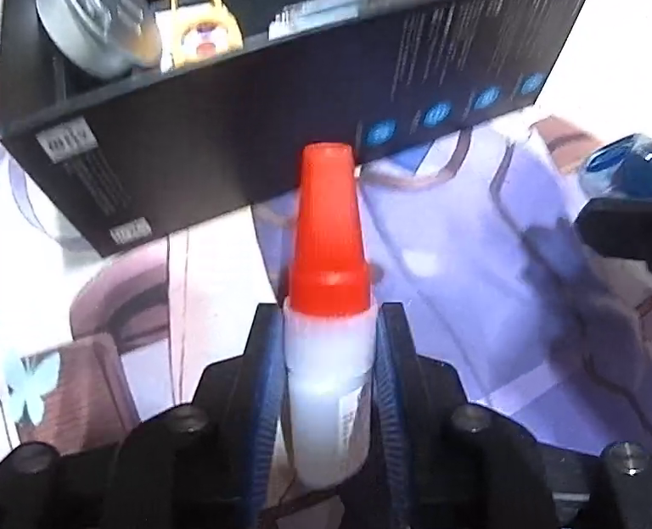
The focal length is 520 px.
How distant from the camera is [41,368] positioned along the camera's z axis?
0.498ft

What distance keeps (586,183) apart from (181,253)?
128mm

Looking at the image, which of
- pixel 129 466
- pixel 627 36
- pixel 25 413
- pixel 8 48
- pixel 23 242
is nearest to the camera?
pixel 129 466

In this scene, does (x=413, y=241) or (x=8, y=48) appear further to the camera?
(x=413, y=241)

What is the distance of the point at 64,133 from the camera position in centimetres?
10.5

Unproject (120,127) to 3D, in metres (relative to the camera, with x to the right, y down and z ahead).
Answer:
(-0.048, -0.031, 0.112)

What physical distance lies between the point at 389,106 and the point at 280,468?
0.370 feet

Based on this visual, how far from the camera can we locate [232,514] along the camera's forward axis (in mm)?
73

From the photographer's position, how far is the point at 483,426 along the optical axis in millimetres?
81

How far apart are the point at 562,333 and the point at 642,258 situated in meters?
0.049

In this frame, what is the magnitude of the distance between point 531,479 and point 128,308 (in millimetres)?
132

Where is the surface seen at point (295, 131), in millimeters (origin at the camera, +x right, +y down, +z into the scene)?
(-9, -38, 145)

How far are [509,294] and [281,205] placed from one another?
82 mm

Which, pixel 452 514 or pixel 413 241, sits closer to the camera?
pixel 452 514

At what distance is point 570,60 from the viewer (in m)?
0.203

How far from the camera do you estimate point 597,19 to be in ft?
0.704

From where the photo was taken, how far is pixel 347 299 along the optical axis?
0.115 m

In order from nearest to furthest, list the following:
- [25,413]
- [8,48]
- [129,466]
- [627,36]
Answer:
1. [129,466]
2. [8,48]
3. [25,413]
4. [627,36]

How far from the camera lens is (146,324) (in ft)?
0.522

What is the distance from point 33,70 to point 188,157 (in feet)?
0.190

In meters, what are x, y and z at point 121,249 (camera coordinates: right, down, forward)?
(-0.067, -0.003, 0.163)

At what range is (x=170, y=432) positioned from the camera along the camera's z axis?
80 millimetres

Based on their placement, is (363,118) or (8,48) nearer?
(8,48)
